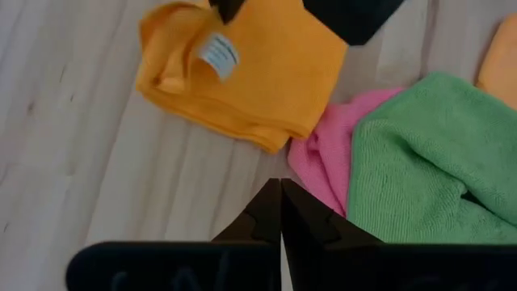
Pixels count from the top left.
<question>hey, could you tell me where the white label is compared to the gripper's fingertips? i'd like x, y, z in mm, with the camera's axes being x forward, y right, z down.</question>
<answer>(59, -37, -80)</answer>
